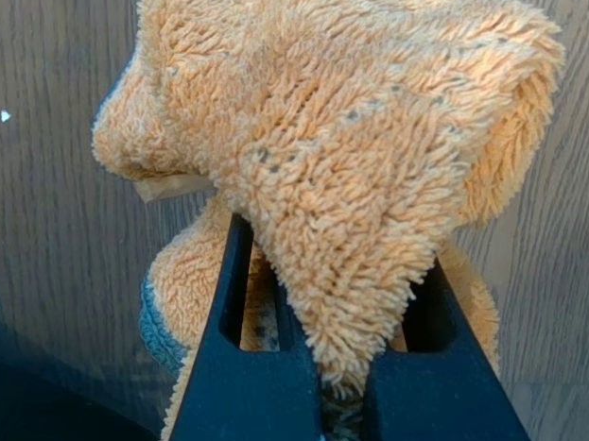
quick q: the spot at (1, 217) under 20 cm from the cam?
No.
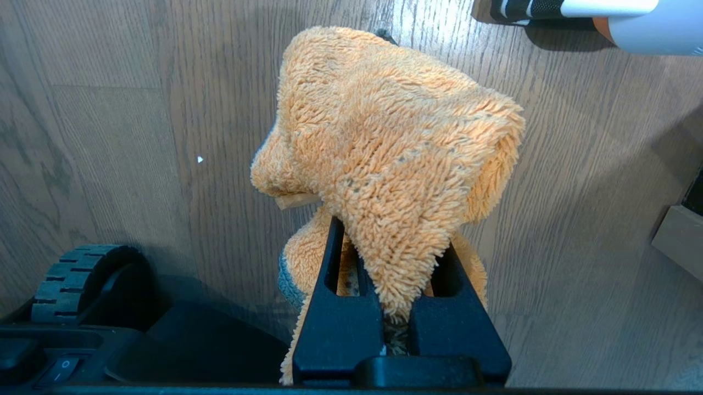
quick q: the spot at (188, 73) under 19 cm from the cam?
No.
